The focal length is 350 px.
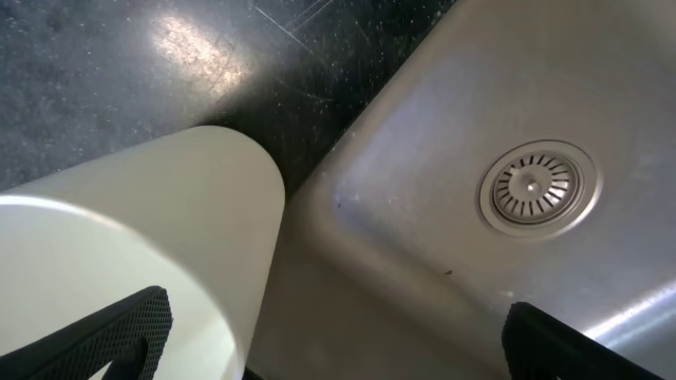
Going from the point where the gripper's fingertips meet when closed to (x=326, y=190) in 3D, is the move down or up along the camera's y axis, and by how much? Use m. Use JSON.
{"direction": "up", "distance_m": 0.036}

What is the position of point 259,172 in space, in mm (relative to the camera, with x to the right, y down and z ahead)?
(-28, -8, 127)

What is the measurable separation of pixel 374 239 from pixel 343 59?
0.082 metres

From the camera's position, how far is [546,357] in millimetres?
81

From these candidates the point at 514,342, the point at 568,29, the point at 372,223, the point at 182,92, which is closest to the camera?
the point at 514,342

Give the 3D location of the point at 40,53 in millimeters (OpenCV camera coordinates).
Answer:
(-118, -56, 137)

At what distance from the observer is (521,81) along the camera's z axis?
5.03 inches

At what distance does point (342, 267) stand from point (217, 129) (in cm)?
8.9

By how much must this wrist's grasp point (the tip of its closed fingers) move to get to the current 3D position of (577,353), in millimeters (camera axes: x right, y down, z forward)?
(50, -1, -26)

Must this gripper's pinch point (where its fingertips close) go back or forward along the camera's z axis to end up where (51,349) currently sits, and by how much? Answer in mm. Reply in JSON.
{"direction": "back", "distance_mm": 37}

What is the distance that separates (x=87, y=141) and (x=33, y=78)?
0.031m

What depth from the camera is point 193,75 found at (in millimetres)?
136

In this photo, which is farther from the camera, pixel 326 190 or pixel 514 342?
pixel 326 190

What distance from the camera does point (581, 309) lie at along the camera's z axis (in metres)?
0.174

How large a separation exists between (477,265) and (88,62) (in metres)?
0.192

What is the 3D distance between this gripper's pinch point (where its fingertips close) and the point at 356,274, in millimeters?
79

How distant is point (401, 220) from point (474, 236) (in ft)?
0.115

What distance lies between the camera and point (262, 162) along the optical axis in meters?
0.137

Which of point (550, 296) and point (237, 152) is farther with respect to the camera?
point (550, 296)

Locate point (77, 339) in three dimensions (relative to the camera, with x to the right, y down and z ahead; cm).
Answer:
(-5.0, 2.8, 6.6)

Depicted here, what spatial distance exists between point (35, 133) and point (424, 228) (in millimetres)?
181

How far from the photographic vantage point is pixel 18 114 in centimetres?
15.1

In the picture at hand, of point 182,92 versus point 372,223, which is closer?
point 182,92

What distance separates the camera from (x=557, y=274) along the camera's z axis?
6.55 inches

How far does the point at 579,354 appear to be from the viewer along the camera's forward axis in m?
0.071

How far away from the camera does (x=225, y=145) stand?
0.409 feet

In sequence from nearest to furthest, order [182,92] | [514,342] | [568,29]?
[514,342]
[568,29]
[182,92]
